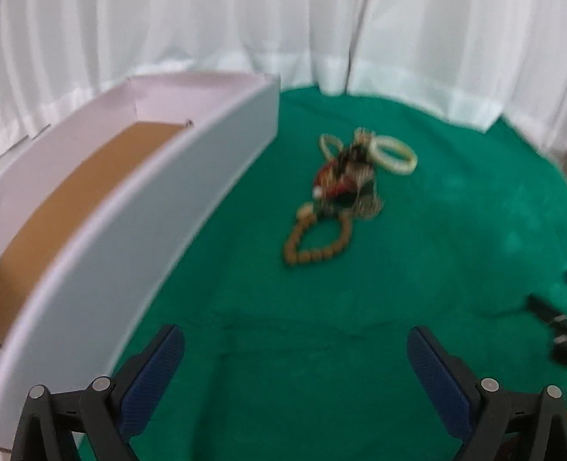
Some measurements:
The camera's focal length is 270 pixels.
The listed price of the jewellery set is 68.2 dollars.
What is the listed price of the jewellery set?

The listed price of the jewellery set is 68.2 dollars.

Find the real distance, not the image one, between the box seen at (x=158, y=206) and the point at (x=294, y=405).

6.9in

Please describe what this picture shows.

The picture shows a small pile of beaded jewellery on a cloth-covered surface, with an open box to the left, white curtains behind and parts of robotic grippers at the edges.

Is it the box seen at (x=158, y=206) or the point at (x=444, y=141) that's closer to the camera?

the box seen at (x=158, y=206)

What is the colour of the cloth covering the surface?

The cloth is green.

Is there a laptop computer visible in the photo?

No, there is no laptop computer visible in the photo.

